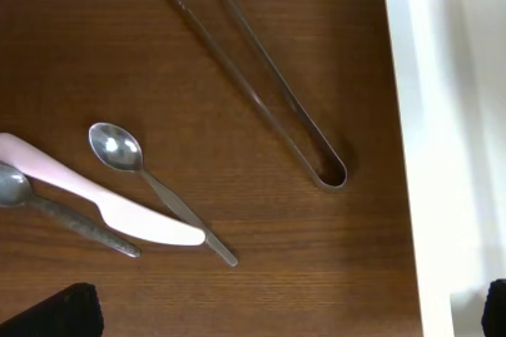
Operator: If the silver spoon @ [114, 145] were mistakenly moved to exactly where the shiny metal utensil @ [332, 182] is, would it shift to the right or left?
Robot: right
Operator: Would lifting the silver spoon @ [114, 145] straight up in the picture leave it on the left side of the image?
Robot: yes
Operator: If we cropped this photo down to only its right half, would the shiny metal utensil @ [332, 182] still be in it?
Robot: yes
